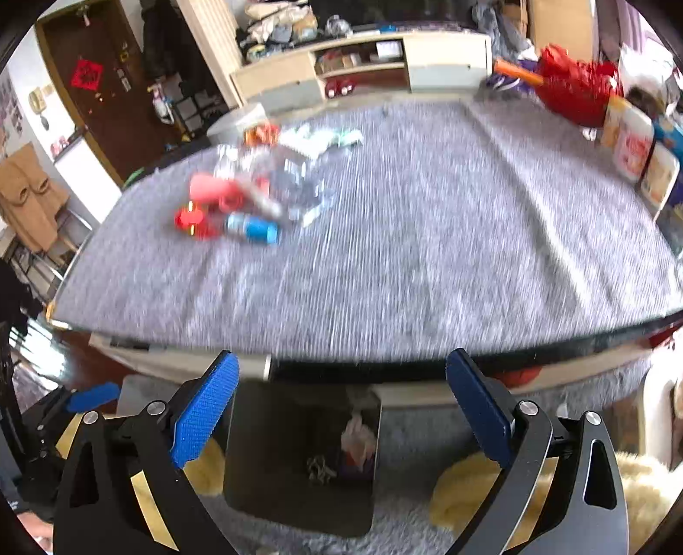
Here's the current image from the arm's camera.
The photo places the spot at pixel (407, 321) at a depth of 16.3 centimeters.
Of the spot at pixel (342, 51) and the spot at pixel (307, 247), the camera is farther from the spot at pixel (342, 51).
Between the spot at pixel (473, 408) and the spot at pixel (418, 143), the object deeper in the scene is the spot at pixel (418, 143).
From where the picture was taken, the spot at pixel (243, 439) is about 28.7 centimeters away.
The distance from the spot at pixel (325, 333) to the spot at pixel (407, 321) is 5.3 centimeters.
